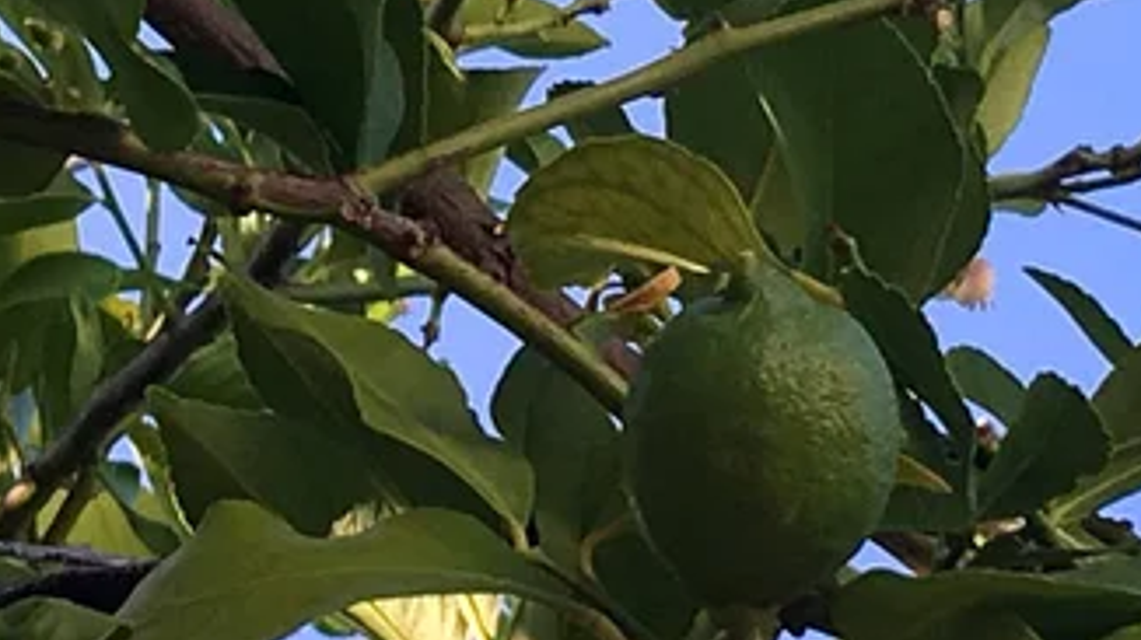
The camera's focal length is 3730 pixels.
Input: Which is further off, the point at (1048, 456) or the green leaf @ (281, 599)? Return JSON.
Output: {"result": "point at (1048, 456)"}
Input: How far from the green leaf @ (281, 599) is the green fruit @ (761, 442) (centimetres)? Return JSON.
Output: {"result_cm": 7.0}
Input: Ranking the point at (950, 631) and the point at (806, 71) by distance from the camera, which comes out farther? Return JSON.
Output: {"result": "point at (806, 71)"}
Input: Please report the distance between the lens and the green fruit @ (761, 442). Use centimetres. Return JSON.
Output: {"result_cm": 51.1}
Input: Looking at this photo, what's the depth of the point at (397, 68) (centimetres)? Return JSON.
Output: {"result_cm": 57.2}
Input: How far is it from the point at (806, 71) over to the point at (950, 631) (centimetres)? Return JSON.
Output: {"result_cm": 10.9}
Input: What's the 3D distance the point at (397, 68) to the point at (1048, 456) (centimetres)? Return JSON.
Output: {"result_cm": 11.6}
